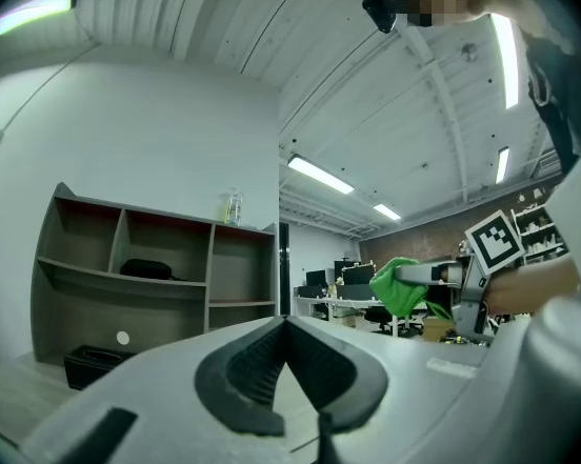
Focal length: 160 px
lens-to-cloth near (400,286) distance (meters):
0.22
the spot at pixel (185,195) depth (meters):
0.60
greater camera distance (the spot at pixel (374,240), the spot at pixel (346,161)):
spot at pixel (374,240)
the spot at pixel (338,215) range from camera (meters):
3.90
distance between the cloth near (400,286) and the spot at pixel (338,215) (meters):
3.85
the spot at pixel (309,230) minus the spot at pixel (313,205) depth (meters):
1.13
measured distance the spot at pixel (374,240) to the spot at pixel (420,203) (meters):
2.06
